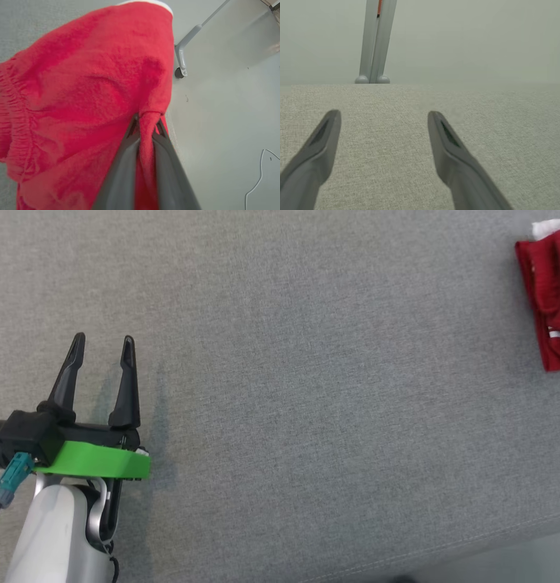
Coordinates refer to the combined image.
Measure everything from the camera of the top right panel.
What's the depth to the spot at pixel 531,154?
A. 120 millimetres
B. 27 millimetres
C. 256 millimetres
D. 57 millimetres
C. 256 millimetres
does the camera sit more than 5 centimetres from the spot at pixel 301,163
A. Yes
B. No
A. Yes
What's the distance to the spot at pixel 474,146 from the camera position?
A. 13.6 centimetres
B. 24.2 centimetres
B. 24.2 centimetres
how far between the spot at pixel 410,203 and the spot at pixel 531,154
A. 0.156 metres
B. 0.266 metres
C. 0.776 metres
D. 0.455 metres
A. 0.156 metres
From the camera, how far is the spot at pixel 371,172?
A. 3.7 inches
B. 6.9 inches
B. 6.9 inches
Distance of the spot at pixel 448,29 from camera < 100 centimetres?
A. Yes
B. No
A. Yes
